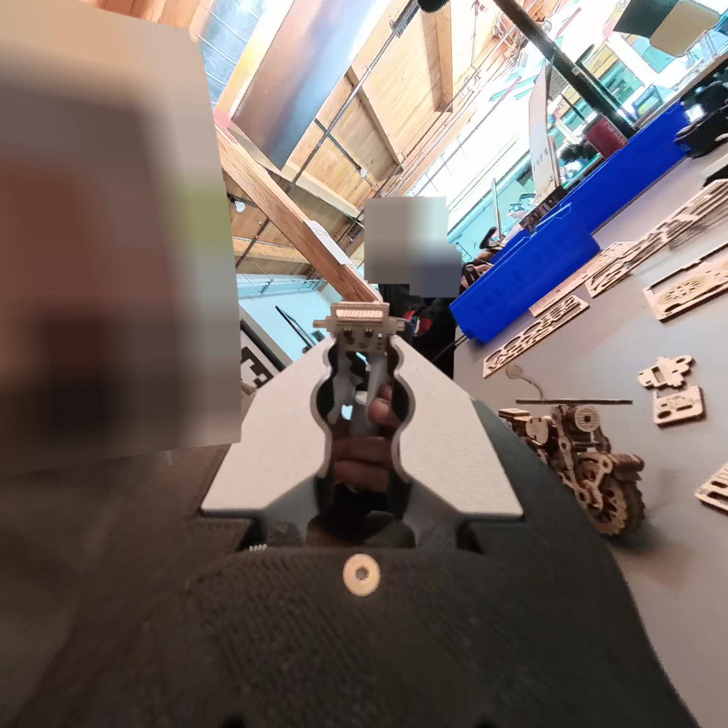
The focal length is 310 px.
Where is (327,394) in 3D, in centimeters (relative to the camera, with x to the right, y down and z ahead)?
(-1.3, 1.0, 10.5)

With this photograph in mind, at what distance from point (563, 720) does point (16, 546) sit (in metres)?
0.270

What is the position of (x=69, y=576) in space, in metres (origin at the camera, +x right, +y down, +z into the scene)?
(-0.172, 0.124, 0.178)

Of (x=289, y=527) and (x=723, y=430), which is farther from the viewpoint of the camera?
(x=723, y=430)

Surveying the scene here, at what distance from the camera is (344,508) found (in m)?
0.239

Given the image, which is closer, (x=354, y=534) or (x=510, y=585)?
(x=510, y=585)

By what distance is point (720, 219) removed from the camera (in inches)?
12.68

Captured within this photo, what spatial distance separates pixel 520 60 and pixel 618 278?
6894 mm

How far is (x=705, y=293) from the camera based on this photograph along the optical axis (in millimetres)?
242

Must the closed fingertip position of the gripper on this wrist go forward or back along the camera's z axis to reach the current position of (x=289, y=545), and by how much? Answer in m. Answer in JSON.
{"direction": "back", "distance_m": 0.096}

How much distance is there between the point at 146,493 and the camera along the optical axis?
0.786ft

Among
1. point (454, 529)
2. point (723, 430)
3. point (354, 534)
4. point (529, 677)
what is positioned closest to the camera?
point (529, 677)

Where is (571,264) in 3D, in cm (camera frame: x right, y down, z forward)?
(39.5, -18.9, 58.0)

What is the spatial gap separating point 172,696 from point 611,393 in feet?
0.948

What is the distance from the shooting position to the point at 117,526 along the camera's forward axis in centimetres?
21.1

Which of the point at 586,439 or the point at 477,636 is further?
the point at 586,439

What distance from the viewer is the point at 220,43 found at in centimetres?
164.4

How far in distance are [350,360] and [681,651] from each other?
192 mm

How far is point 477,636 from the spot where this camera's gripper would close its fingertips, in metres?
0.122

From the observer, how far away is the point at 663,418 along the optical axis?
0.181 meters

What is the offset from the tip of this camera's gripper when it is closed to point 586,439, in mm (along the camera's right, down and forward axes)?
(120, 55, 12)

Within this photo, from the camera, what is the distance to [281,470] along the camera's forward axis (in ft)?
0.233

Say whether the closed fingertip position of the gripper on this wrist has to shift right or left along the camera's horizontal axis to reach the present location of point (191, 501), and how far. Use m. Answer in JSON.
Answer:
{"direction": "left", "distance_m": 0.036}

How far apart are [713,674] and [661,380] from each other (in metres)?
0.167

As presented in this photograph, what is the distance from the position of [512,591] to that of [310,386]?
0.231 ft

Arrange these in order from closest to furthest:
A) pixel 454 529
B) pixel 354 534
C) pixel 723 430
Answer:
pixel 454 529 → pixel 723 430 → pixel 354 534

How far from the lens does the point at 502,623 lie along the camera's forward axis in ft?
0.147
